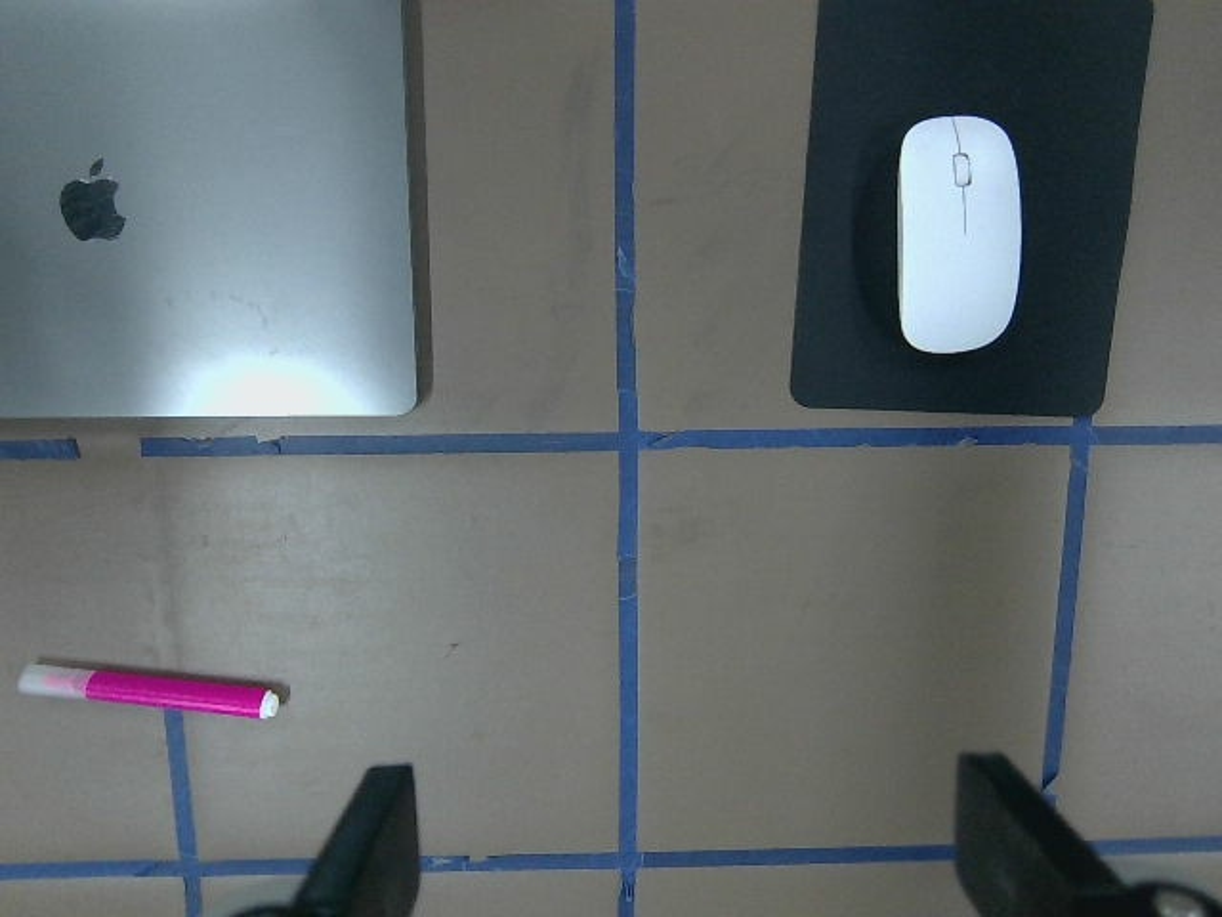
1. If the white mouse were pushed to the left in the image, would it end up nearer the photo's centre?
Yes.
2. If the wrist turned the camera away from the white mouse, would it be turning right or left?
Left.
